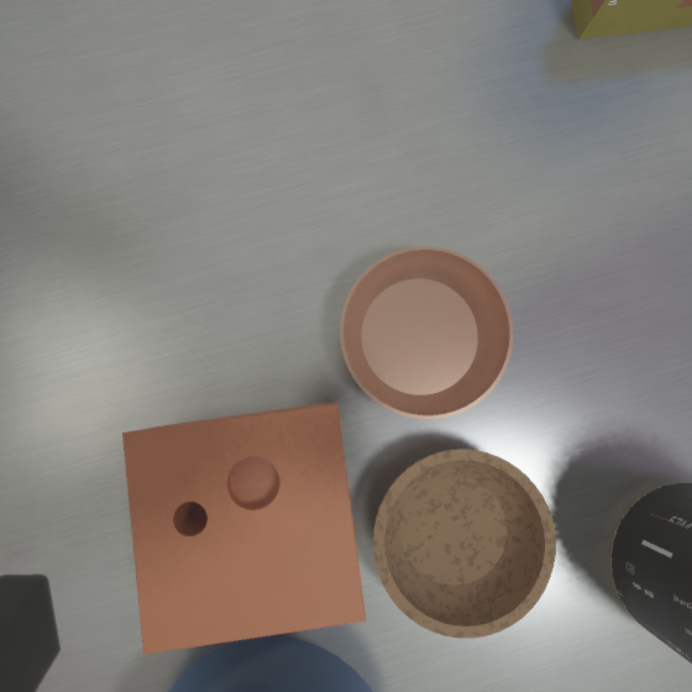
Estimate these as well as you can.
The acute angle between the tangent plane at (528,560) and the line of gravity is 21 degrees.
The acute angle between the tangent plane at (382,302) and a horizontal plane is 1 degree.
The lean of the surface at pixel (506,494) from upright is 34 degrees.
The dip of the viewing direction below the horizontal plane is 85 degrees.
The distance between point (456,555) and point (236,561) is 11 cm.
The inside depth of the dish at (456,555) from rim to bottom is 2 cm.
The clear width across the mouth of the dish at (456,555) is 7 cm.
